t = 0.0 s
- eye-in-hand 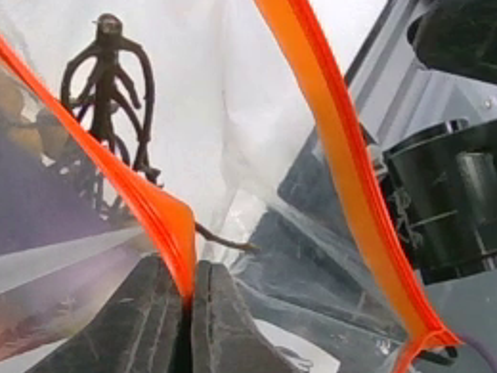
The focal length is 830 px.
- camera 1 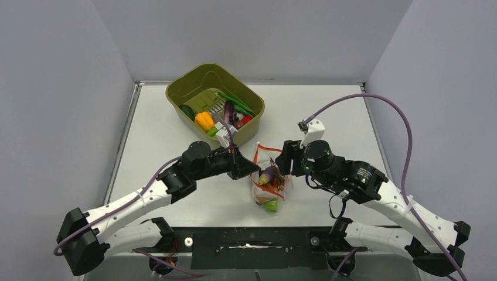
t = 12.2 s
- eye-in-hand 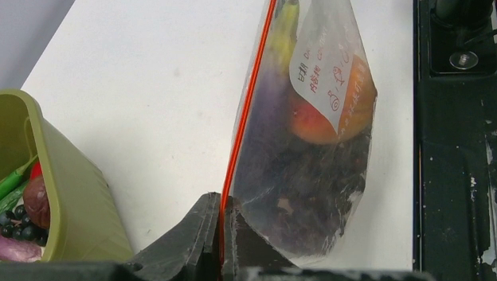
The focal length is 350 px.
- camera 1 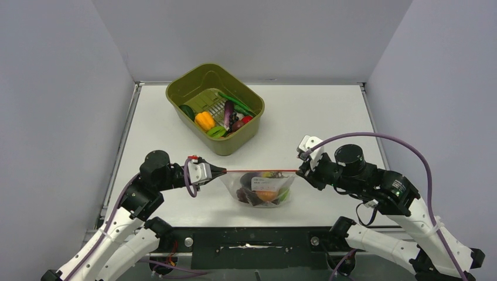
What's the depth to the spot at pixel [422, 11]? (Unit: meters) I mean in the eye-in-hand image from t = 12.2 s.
In camera coordinates, the spot at pixel [422, 11] has a depth of 0.498 meters.
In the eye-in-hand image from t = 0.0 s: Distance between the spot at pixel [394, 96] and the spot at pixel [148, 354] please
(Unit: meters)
Measured point to point, the spot at pixel [394, 96] and the spot at pixel [148, 354] are 0.585 meters apart.
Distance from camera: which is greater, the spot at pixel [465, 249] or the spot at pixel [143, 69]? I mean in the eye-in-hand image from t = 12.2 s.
When the spot at pixel [465, 249] and the spot at pixel [143, 69] are compared by camera distance, the farther is the spot at pixel [143, 69].
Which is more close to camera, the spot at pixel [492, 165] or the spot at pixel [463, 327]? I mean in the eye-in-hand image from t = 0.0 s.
Out of the spot at pixel [492, 165] and the spot at pixel [463, 327], closest to the camera is the spot at pixel [492, 165].
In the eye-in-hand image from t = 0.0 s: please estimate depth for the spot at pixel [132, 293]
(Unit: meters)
From where the picture was taken, the spot at pixel [132, 293] is about 0.120 meters away.
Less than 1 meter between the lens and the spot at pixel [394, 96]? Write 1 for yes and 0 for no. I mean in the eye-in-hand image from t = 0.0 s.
1
